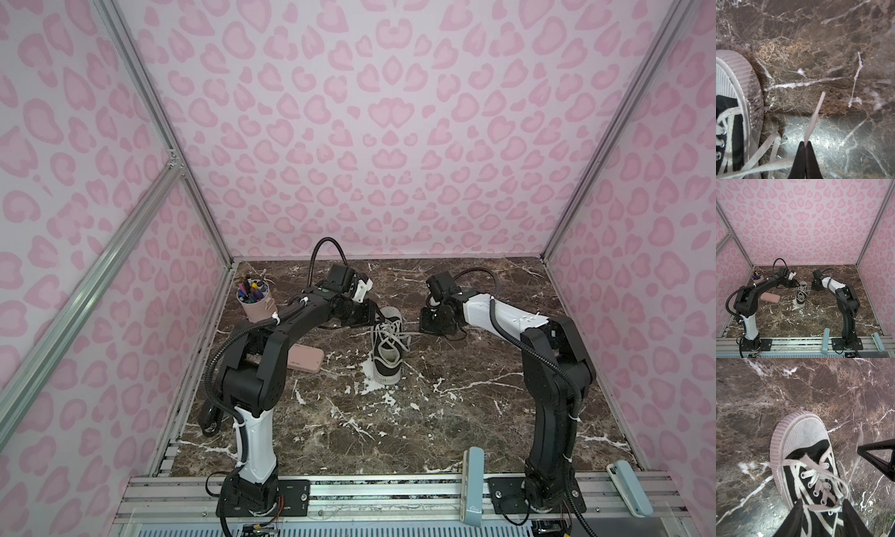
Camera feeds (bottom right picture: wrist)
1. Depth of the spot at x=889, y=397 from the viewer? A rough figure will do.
33 centimetres.
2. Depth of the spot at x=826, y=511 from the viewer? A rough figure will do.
13 centimetres.
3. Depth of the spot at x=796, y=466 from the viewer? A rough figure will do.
13 centimetres.
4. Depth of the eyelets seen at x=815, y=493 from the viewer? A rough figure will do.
14 centimetres.
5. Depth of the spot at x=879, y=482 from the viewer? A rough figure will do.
30 centimetres.
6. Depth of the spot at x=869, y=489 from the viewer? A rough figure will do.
28 centimetres.
